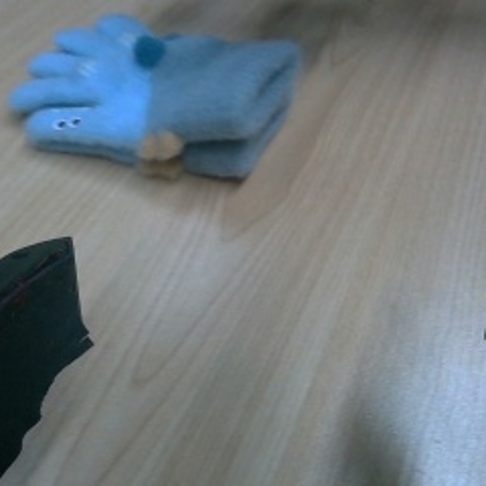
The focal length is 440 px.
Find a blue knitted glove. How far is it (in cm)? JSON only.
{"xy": [158, 96], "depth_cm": 18.5}
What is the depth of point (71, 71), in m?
0.20
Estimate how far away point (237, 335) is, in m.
0.14
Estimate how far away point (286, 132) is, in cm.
19.9
